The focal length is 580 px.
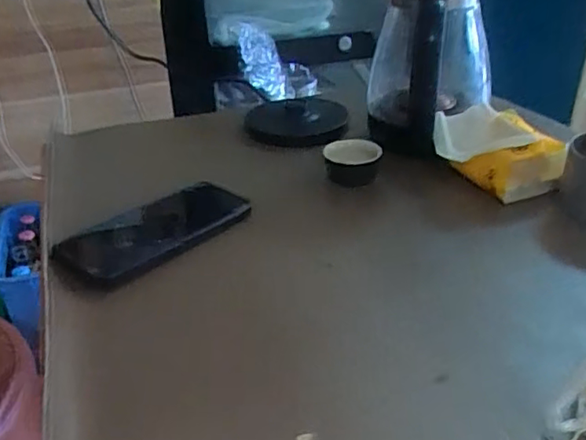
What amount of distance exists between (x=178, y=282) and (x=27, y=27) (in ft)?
2.269

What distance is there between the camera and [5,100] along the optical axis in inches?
42.41

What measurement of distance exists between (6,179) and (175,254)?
757mm

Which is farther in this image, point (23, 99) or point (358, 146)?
point (23, 99)

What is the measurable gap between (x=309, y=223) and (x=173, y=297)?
0.459ft

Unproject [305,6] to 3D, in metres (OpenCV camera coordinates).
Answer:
(0.031, -0.507, 1.371)

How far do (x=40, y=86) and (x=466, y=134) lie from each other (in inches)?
31.36

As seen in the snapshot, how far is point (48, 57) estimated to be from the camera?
3.251 ft

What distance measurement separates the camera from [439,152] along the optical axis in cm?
57.0

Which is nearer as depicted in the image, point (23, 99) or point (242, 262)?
point (242, 262)

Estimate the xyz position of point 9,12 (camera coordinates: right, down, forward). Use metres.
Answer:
(-0.460, -0.335, 0.935)

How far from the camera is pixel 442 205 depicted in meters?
0.531

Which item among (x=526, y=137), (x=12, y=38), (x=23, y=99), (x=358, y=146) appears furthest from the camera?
(x=23, y=99)

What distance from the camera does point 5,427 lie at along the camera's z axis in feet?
2.239

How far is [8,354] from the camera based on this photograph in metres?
0.780

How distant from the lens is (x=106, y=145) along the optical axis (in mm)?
713

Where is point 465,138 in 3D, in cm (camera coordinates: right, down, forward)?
(17.3, -8.2, 57.8)

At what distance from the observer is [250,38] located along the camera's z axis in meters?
1.098

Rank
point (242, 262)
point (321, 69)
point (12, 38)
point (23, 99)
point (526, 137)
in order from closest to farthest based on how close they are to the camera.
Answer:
point (242, 262), point (526, 137), point (12, 38), point (23, 99), point (321, 69)

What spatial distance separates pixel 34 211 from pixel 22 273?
0.588ft

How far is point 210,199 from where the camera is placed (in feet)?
1.781

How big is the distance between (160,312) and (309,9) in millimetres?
1087
